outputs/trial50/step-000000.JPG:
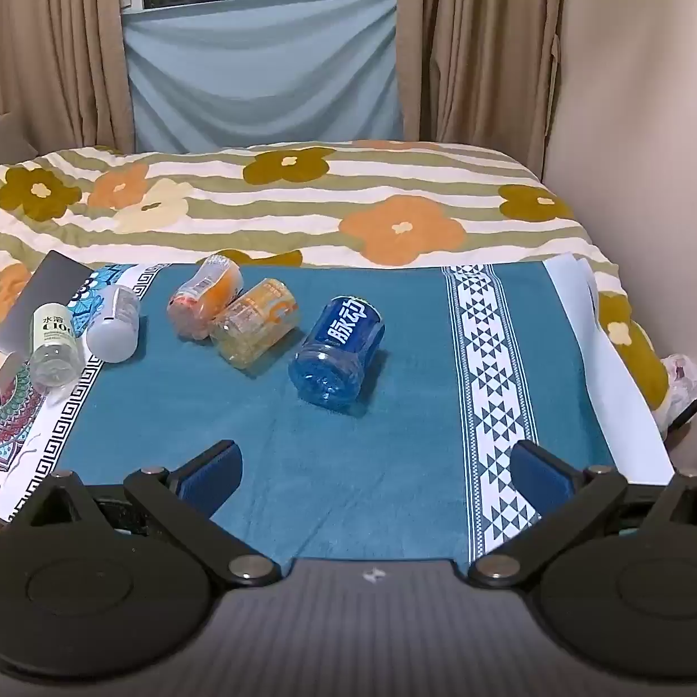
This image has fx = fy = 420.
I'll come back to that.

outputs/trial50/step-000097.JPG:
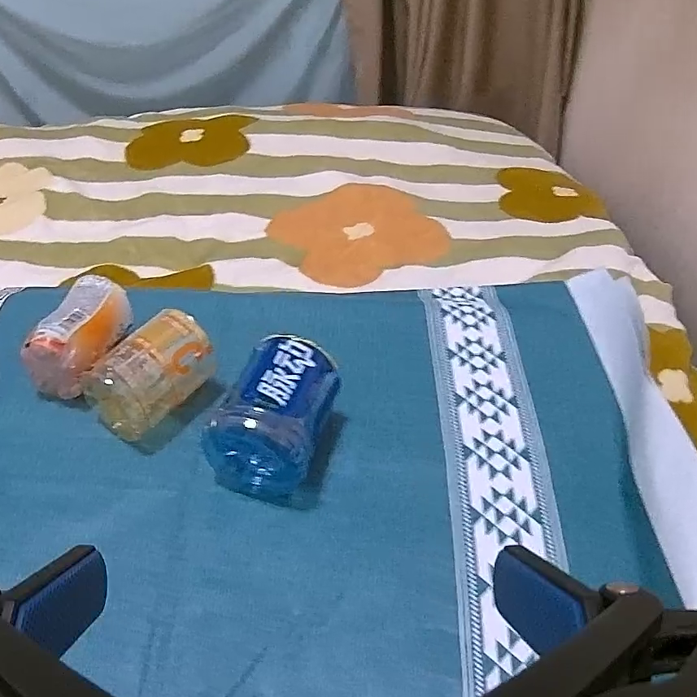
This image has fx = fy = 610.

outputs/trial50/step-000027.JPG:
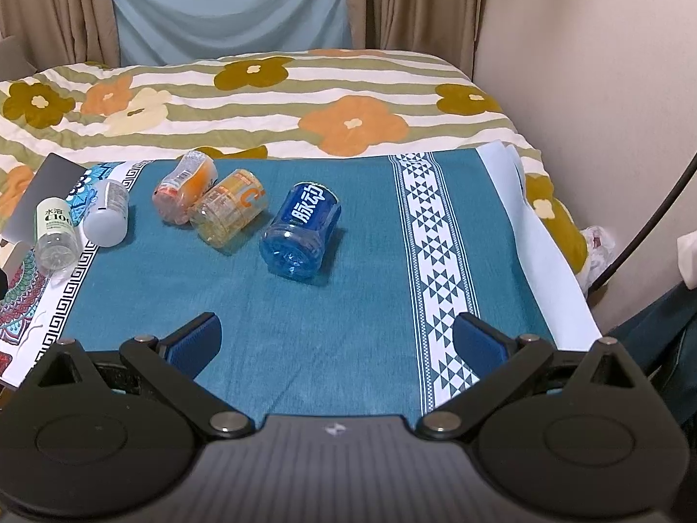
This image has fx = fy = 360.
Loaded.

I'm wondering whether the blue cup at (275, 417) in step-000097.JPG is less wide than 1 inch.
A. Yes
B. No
B.

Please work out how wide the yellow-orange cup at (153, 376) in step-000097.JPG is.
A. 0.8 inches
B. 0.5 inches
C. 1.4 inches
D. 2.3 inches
D.

